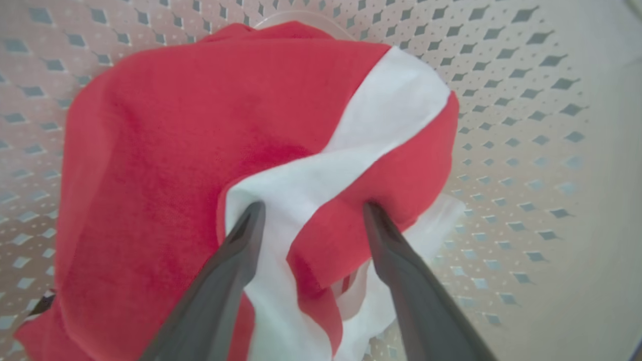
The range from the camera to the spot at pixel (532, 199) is 12.1cm.
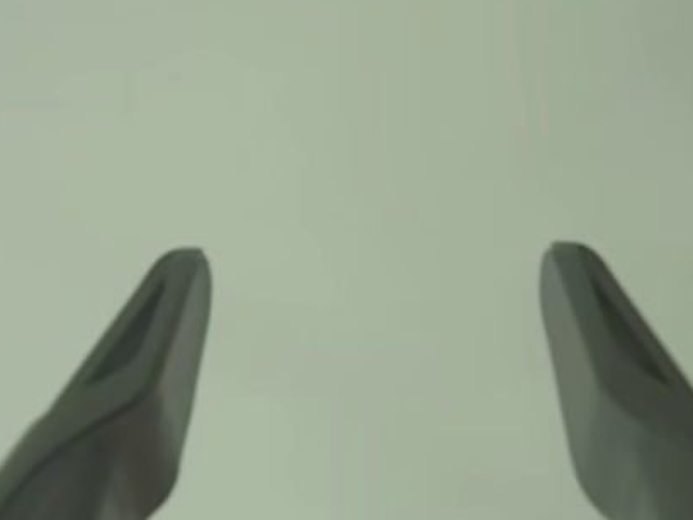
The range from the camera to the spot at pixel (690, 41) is 56.4cm.
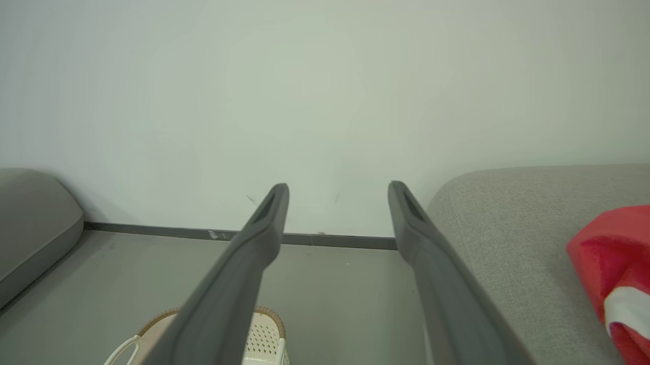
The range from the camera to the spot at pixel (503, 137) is 47.7cm.
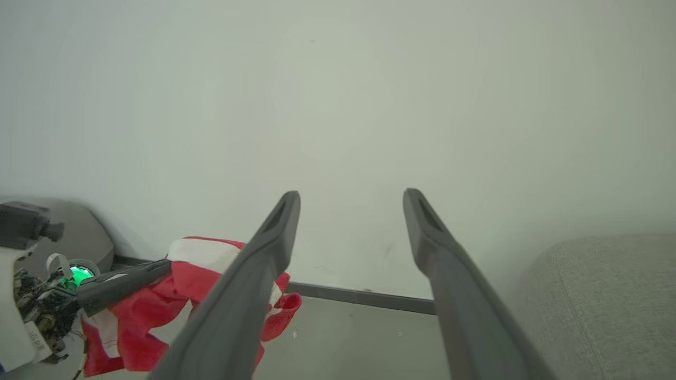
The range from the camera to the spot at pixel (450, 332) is 6.8cm.
